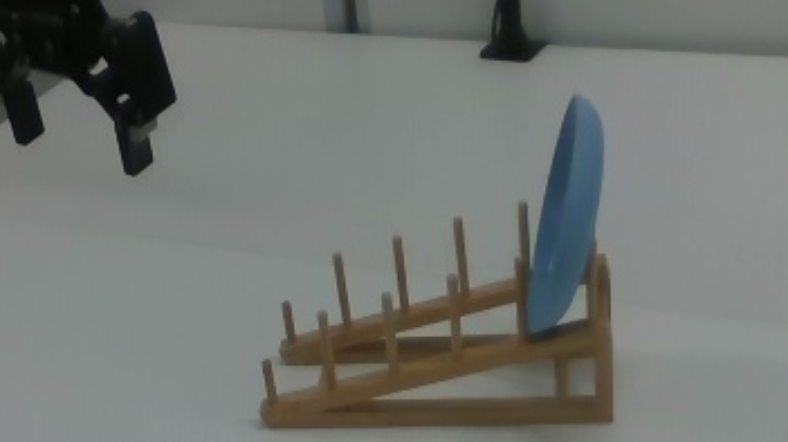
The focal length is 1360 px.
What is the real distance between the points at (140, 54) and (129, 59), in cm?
1.1
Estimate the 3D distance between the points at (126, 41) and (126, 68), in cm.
1.7
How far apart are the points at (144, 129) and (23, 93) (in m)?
0.098
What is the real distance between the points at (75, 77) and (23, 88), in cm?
8.0
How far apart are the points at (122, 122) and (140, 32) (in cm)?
5.9
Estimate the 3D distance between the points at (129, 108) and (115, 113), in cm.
0.8
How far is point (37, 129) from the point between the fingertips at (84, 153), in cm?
4.4
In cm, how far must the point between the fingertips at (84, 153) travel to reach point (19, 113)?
5.0
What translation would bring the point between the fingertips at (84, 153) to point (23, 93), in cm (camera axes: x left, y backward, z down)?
3.9, -0.1, -3.9
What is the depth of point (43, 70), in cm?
82.8
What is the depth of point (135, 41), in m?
0.779
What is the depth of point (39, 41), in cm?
81.3
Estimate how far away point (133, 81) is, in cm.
78.8
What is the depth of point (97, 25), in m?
0.788
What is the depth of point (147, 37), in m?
0.786
